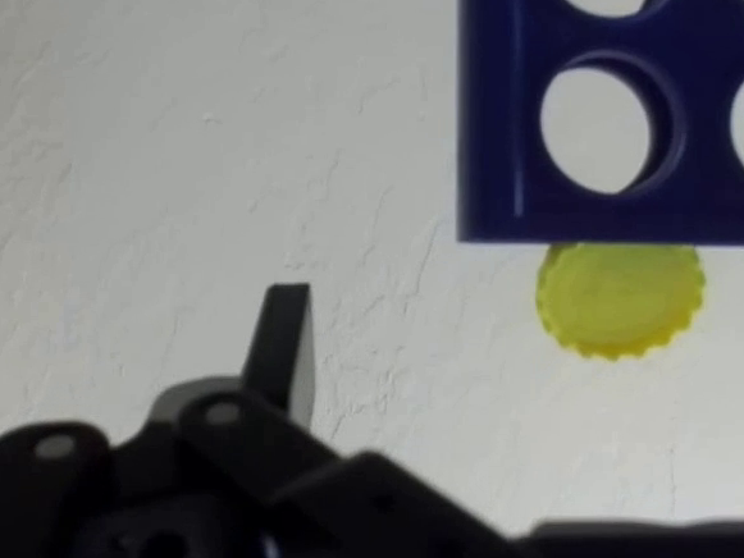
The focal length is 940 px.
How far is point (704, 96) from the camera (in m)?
0.166
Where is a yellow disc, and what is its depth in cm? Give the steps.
Position in the image: (617, 289)
Edge pixels: (536, 299), (700, 304)
Size in pixels = √((700 - 536)² + (304 - 299)²) = 164 px
True size ≈ 3.1 cm
Depth = focal length × true size / size in pixels = 940 × 3.1 / 164 = 17.8 cm
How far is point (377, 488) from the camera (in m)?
0.092
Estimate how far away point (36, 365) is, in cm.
25.6
